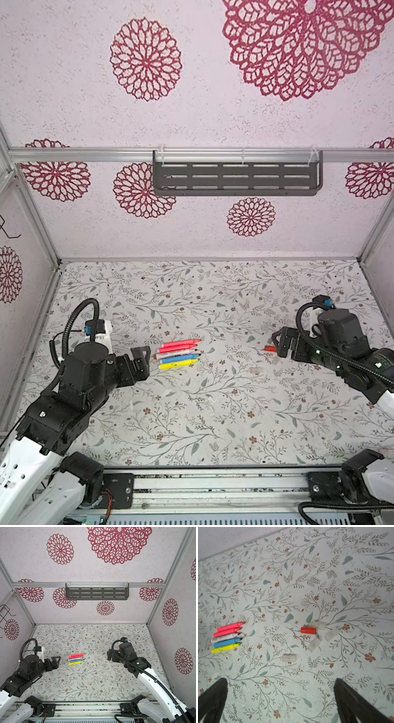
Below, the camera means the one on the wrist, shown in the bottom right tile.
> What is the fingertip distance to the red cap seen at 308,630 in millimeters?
Measured at the fingertips, my distance to the red cap seen at 308,630 is 207 millimeters.
